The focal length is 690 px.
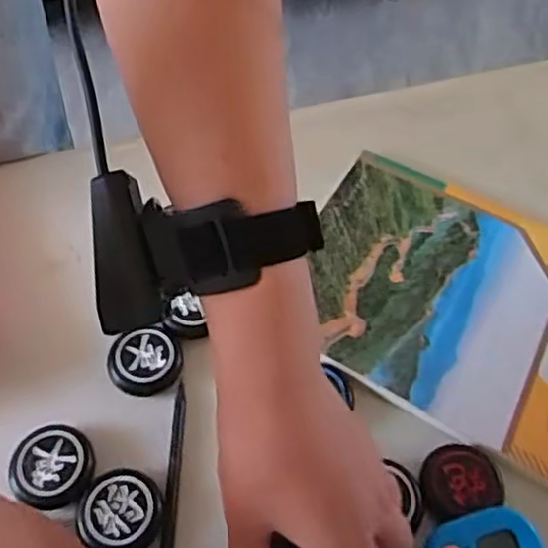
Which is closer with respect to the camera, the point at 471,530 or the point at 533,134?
the point at 471,530

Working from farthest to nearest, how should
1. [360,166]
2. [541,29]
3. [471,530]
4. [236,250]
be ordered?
[541,29], [360,166], [471,530], [236,250]

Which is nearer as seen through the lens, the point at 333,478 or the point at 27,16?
the point at 333,478

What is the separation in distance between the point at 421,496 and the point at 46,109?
388 mm

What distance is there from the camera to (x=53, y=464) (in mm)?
390

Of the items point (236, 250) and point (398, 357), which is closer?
point (236, 250)

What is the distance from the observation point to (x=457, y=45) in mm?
1417

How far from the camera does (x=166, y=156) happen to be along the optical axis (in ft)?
0.92

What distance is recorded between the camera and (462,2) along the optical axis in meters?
1.48

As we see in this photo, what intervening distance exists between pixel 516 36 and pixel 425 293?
1204 mm

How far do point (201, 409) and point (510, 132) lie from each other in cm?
34.7

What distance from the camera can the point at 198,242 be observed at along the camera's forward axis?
10.94 inches

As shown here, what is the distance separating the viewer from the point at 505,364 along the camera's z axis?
44.4 centimetres

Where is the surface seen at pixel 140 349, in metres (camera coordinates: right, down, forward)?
(-0.082, 0.046, 0.433)

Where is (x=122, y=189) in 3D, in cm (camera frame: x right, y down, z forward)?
(-6.7, -3.7, 30.2)

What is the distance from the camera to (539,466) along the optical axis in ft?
1.34

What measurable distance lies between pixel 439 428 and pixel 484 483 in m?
0.04

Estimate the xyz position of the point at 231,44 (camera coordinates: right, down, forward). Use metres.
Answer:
(-0.016, -0.089, 0.263)

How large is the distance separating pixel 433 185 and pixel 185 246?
0.29 meters

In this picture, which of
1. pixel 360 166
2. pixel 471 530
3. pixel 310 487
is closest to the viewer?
pixel 310 487

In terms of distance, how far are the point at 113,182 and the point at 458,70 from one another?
1.25 meters

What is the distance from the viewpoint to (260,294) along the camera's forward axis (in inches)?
10.90

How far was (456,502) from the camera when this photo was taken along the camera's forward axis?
0.39 m
